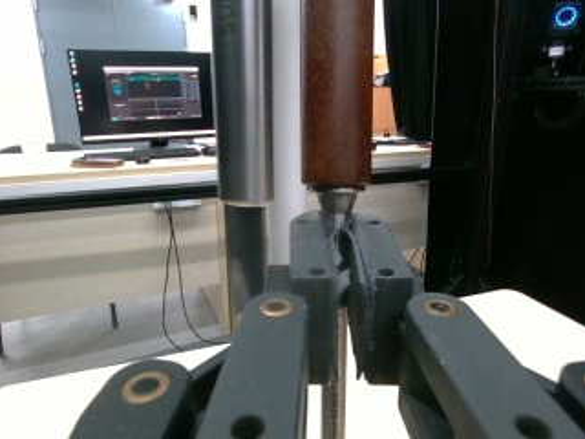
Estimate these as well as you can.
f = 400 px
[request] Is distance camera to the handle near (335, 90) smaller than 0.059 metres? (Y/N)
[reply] N
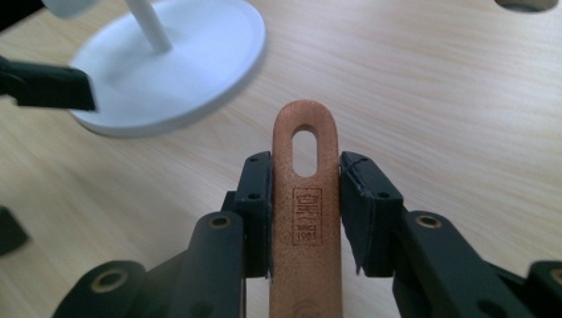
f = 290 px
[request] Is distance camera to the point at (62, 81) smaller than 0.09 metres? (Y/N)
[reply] N
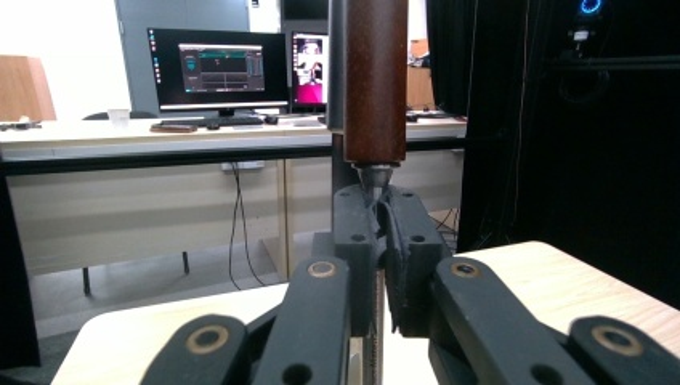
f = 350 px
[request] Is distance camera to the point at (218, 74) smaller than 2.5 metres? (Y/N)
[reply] Y
